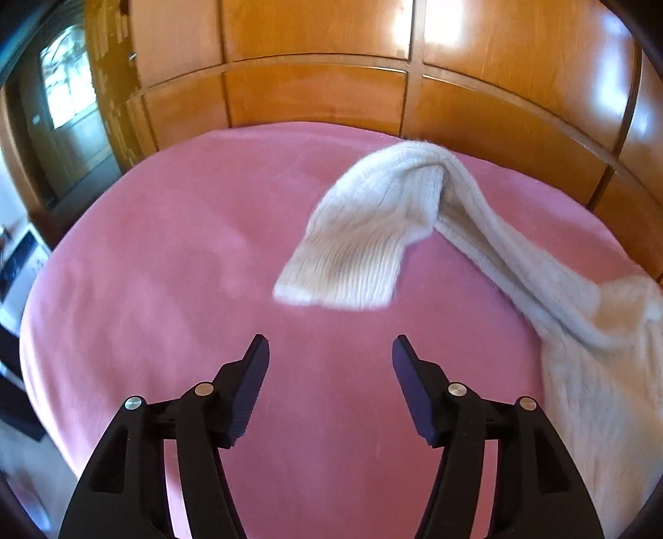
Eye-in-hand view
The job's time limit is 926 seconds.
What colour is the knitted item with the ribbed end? It is cream or off-white.
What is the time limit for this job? The time limit is 926 seconds.
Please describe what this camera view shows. A cream knitted garment lies over the right side of a rounded surface with a smooth pink covering. Two dark gripper parts reach in from the bottom edge, and glossy wooden panels curve along the back. The upper left shows a bright patch of light in a wood-framed area.
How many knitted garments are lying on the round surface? There is one.
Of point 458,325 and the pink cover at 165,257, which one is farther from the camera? the pink cover at 165,257
